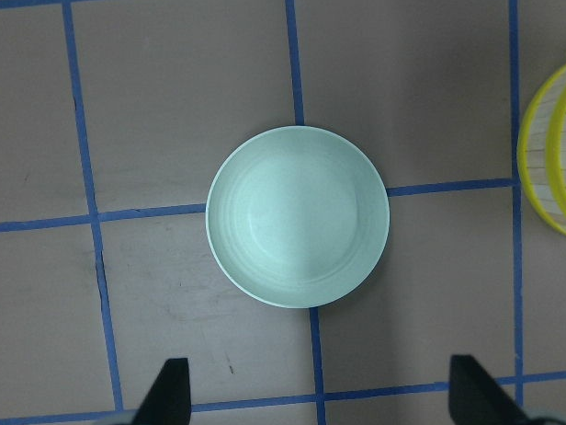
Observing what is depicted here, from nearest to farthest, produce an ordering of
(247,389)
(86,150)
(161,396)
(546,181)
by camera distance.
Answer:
(161,396), (546,181), (86,150), (247,389)

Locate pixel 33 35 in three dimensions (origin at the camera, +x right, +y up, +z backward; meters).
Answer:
(-0.274, 0.194, -0.465)

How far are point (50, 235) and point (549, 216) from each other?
1.851 ft

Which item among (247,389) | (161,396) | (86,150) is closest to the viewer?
(161,396)

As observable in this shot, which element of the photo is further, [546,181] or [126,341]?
[126,341]

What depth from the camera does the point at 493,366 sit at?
20.10 inches

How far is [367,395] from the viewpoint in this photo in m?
0.51

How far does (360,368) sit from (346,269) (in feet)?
0.41

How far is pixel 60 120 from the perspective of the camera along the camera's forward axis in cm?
47.6

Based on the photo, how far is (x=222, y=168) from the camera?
456 mm

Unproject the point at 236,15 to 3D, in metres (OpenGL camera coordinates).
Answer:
(-0.051, 0.215, -0.464)

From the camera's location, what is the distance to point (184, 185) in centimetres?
48.5

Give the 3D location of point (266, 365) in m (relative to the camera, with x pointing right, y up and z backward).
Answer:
(-0.020, -0.183, -0.510)

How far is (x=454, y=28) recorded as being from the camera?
0.47 meters

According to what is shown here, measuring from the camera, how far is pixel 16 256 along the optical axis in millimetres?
493

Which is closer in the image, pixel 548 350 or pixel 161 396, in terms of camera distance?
pixel 161 396

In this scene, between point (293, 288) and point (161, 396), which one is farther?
point (293, 288)

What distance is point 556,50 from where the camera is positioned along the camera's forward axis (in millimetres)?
468

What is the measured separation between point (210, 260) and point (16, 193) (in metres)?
0.23

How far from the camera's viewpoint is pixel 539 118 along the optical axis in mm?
445

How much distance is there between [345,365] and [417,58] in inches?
14.33

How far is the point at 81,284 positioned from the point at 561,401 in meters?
0.60

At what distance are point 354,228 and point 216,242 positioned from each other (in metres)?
0.16
